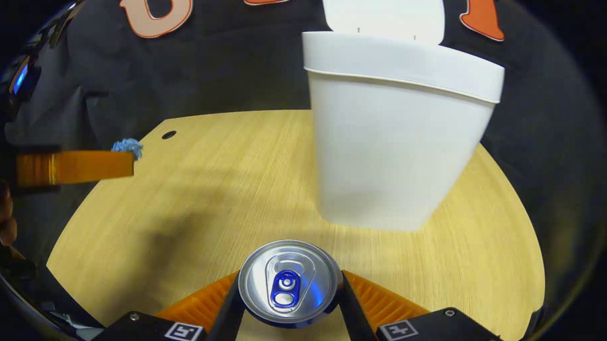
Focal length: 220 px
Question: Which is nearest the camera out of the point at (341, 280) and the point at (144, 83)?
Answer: the point at (341, 280)

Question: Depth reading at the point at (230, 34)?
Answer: 0.39 metres

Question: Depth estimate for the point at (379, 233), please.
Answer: 0.29 metres

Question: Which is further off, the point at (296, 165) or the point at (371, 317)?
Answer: the point at (296, 165)

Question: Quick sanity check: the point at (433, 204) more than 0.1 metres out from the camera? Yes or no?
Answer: yes

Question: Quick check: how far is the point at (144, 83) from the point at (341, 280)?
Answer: 0.70 metres

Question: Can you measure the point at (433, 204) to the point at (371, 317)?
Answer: 0.21 metres

